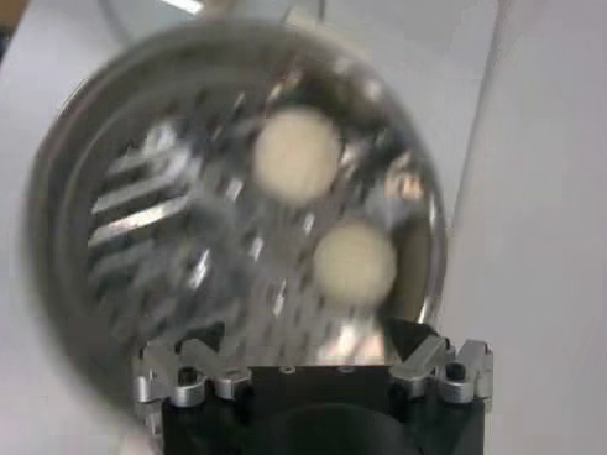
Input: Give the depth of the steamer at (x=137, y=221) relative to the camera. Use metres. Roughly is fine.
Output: 0.32 metres.
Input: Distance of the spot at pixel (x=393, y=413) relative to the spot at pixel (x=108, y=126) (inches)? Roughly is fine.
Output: 11 inches.
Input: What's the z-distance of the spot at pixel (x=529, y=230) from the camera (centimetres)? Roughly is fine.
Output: 55 centimetres.
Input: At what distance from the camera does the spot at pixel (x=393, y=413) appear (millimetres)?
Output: 141 millimetres.
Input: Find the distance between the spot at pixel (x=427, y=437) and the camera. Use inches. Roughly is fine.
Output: 5 inches.
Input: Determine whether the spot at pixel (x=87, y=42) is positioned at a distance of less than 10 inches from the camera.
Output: No.
